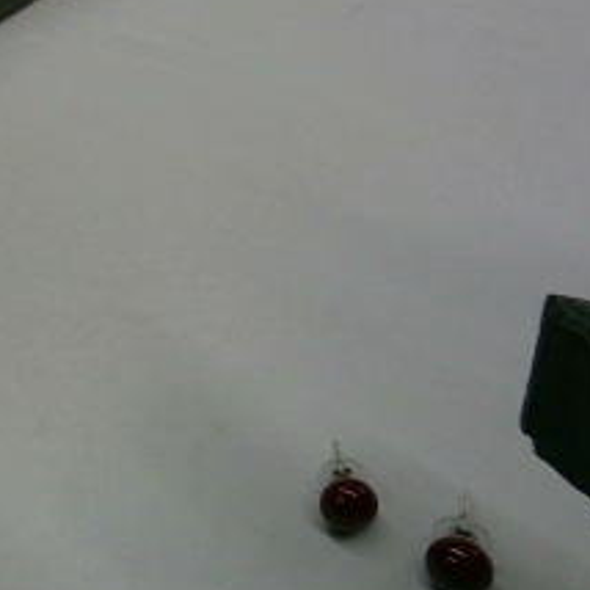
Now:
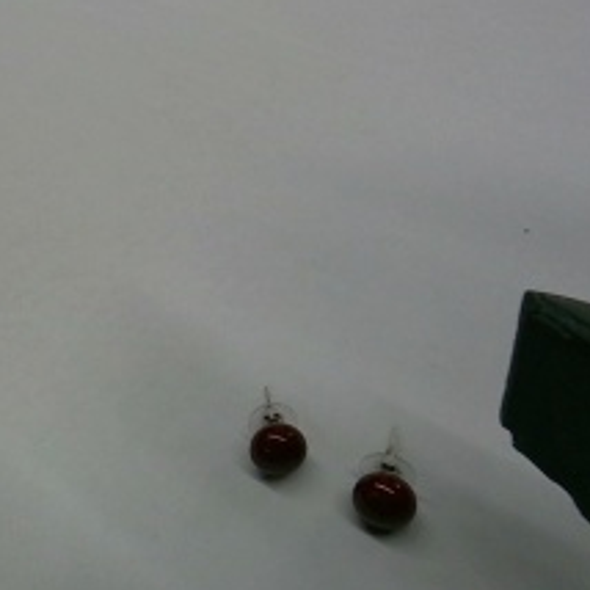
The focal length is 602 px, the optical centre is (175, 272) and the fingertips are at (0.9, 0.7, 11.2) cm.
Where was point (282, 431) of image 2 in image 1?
[353, 486]
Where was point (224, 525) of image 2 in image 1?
[291, 579]
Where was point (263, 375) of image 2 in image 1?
[329, 430]
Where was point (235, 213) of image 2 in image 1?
[302, 269]
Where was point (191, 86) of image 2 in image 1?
[259, 145]
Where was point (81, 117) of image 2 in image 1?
[152, 167]
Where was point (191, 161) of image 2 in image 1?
[258, 216]
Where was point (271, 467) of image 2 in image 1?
[342, 522]
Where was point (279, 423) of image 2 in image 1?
[349, 478]
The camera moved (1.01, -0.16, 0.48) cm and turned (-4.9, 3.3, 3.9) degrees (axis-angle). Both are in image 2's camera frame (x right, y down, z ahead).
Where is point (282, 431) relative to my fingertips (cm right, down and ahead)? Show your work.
In image 1: (353, 486)
Lens distortion: small
With the camera's turn undone = (353, 486) rotated by (4.9, -3.3, -3.9) degrees = (324, 416)
Disparity in x = 324 − 282 = 42 px
Pixels from centre = 324 − 175 = 149 px
Depth = (focal length × move right − pixels from centre × move ahead) / disparity = (602 × 1.01 − 149 × 0.48) / 42 = (608.02 − 71.52) / 42 = 536.5 / 42 = 12.8 cm
Right of the camera = (x − centre x) × depth / focal length = (282 − 175) × 12.8 / 602 = 2.3 cm
Down from the camera = (y − centre y) × depth / focal length = (431 − 272) × 12.8 / 602 = 3.4 cm
From the fingertips = (right, down, depth) − fingertips = (2.3, 3.4, 12.8) − (0.9, 0.7, 11.2) = (1.4, 2.7, 1.6) cm
Is that point where the fingertips would close? no
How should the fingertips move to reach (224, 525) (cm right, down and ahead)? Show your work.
In image 1: (291, 579)
Lens distortion: small
With the camera's turn undone = (291, 579) rotated by (4.9, -3.3, -3.9) degrees = (270, 507)
Disparity in x = 270 − 224 = 46 px
Pixels from centre = 270 − 175 = 95 px
Depth = (focal length × move right − pixels from centre × move ahead) / disparity = (602 × 1.01 − 95 × 0.48) / 46 = (608.02 − 45.6) / 46 = 562.42 / 46 = 12.2 cm
Right of the camera = (x − centre x) × depth / focal length = (224 − 175) × 12.2 / 602 = 1.0 cm
Down from the camera = (y − centre y) × depth / focal length = (525 − 272) × 12.2 / 602 = 5.1 cm
From the fingertips = (right, down, depth) − fingertips = (1.0, 5.1, 12.2) − (0.9, 0.7, 11.2) = (0.1, 4.4, 1.0) cm
Is that point where the fingertips would close? no
